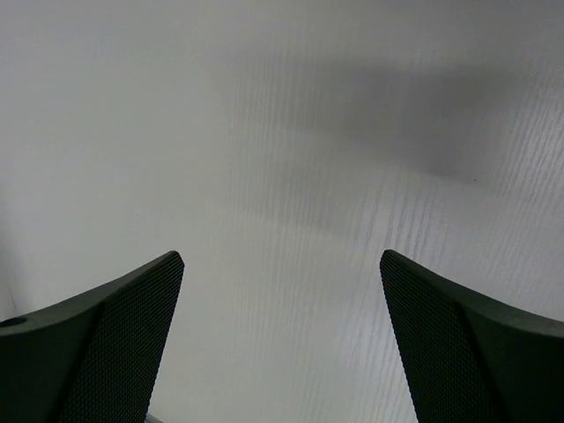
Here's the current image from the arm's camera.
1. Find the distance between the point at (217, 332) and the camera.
about 31.5 cm
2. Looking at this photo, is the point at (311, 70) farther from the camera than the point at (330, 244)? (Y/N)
N
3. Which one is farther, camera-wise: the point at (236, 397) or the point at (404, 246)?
the point at (236, 397)
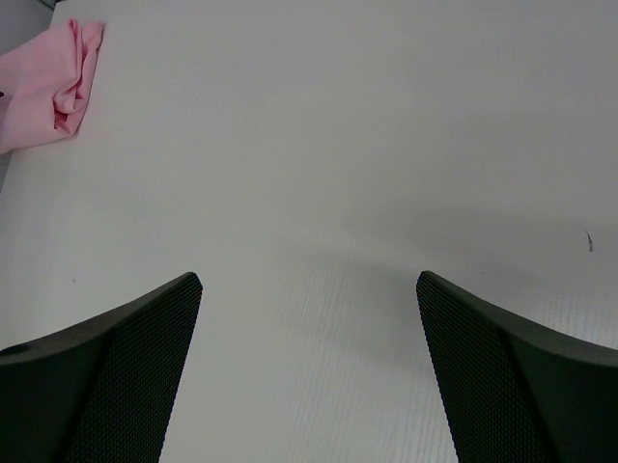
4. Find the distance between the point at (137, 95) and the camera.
about 50.5 cm
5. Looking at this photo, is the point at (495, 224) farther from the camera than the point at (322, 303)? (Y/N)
N
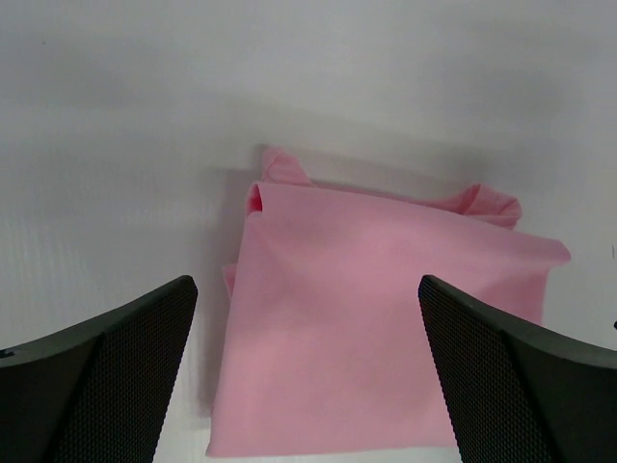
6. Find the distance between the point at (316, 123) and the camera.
about 24.4 cm
